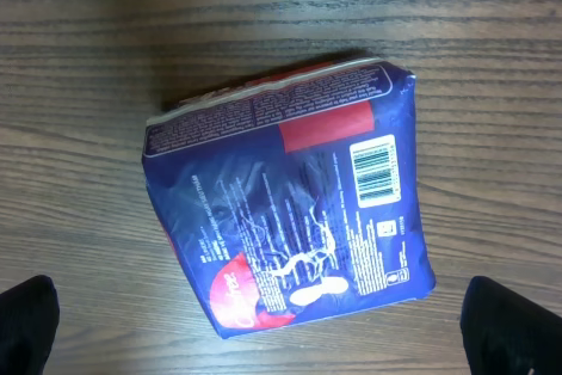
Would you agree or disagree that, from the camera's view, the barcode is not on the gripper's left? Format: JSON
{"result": "agree"}
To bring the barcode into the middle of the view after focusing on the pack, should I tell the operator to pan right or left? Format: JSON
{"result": "right"}
